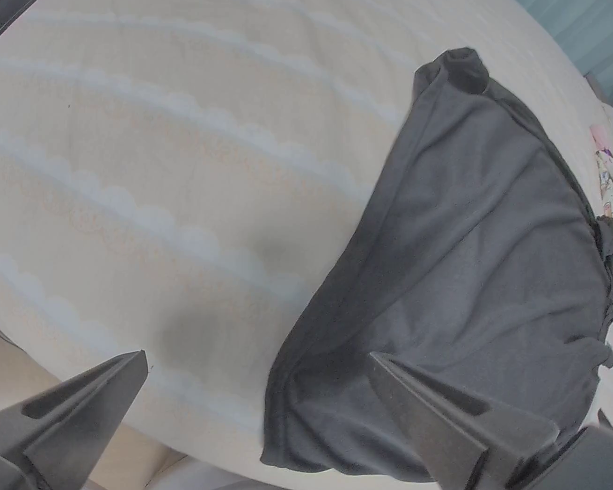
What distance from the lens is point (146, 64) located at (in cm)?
12.8

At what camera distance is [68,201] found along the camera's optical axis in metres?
0.103

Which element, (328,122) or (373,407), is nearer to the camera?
(373,407)

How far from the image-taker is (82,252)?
0.340 feet

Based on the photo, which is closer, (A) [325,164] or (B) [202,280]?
(B) [202,280]

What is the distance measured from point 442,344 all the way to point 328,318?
0.291 ft

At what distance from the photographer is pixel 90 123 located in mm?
112

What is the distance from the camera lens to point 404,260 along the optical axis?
15.5 centimetres

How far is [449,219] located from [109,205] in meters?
0.226

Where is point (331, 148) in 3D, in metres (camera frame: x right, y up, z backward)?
(0.018, 0.064, -0.158)

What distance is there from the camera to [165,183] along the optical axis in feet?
0.409

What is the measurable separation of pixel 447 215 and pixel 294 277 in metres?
0.119

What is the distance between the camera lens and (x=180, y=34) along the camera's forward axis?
13.9cm

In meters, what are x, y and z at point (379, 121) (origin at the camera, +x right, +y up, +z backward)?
(0.058, 0.092, -0.173)

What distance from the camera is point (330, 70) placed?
0.554 ft

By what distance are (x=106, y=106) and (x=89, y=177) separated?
5.6 cm

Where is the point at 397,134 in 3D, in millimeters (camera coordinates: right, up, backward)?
(71, 82, -174)

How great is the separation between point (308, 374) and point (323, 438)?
0.150 ft

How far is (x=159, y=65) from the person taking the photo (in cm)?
13.1

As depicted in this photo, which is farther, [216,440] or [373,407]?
[373,407]

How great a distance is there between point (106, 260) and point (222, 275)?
7.0 centimetres
